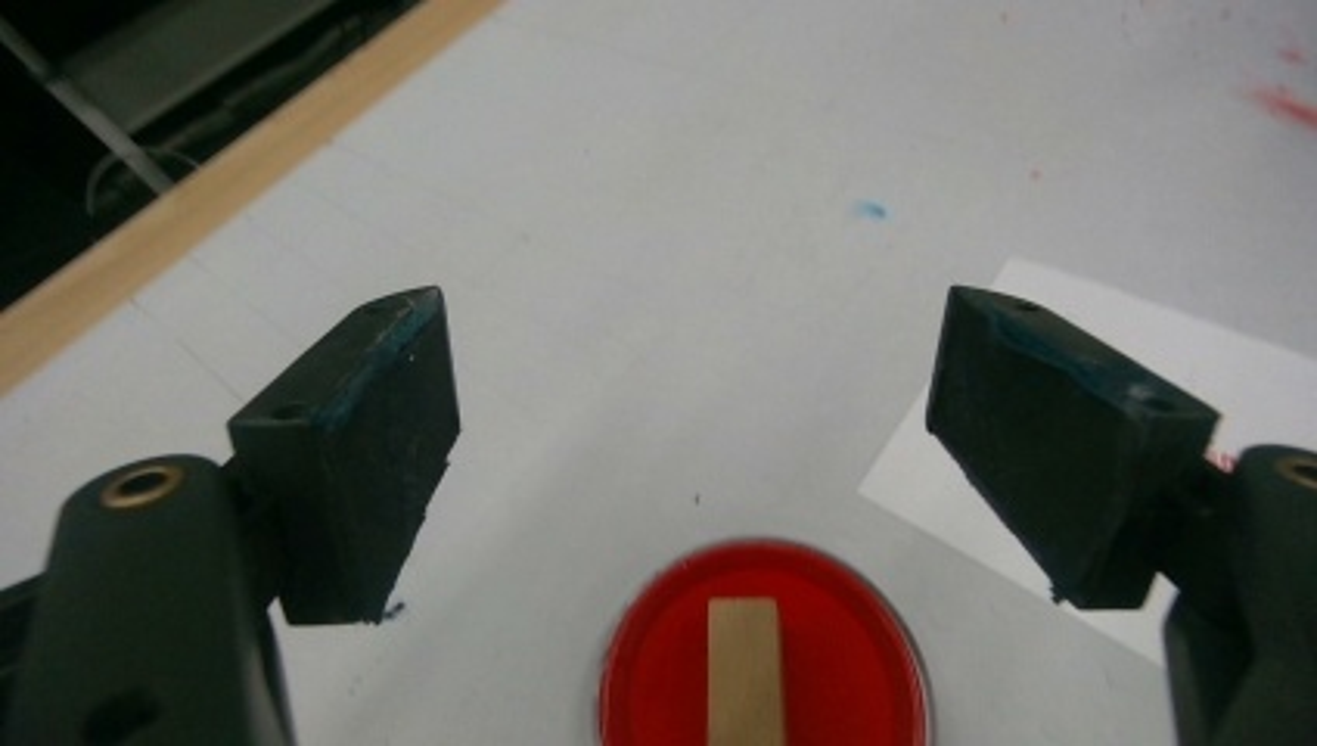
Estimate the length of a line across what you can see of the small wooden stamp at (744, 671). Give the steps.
Actual span ≈ 1.5 cm
Edges: (709, 671), (781, 671)
Span in pixels = 781 - 709 = 72 px
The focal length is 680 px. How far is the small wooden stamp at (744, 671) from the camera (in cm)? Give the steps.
Distance = focal length × actual span / span in pixels = 680 × 1.5 / 72 = 14.2 cm
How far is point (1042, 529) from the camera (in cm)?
8.5
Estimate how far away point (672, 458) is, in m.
0.213
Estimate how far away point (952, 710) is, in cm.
16.2
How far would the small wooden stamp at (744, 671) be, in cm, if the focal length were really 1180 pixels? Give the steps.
Distance = focal length × actual span / span in pixels = 1180 × 1.5 / 72 = 24.6 cm
